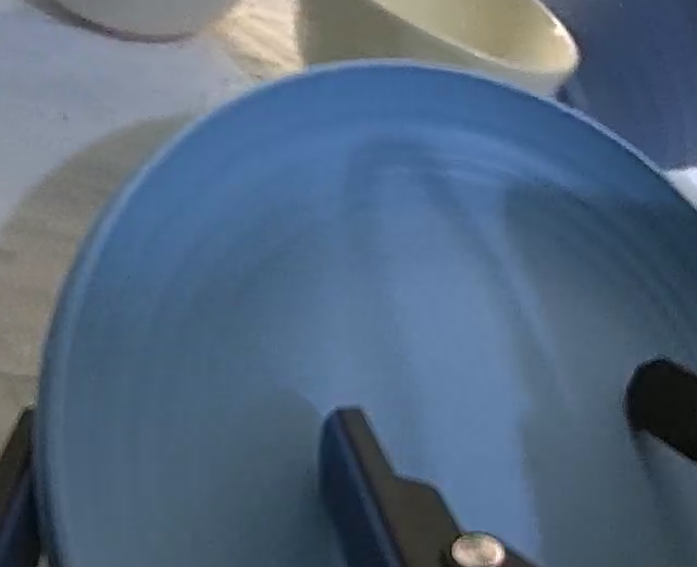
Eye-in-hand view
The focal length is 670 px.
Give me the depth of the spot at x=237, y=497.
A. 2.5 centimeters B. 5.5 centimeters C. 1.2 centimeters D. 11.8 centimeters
D
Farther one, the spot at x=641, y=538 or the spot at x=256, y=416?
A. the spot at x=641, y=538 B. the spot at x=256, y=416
A
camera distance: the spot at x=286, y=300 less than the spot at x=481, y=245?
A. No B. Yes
B
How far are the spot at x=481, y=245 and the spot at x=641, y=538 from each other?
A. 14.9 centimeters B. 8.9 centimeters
B
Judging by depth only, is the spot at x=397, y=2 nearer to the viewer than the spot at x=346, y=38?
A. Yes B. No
B
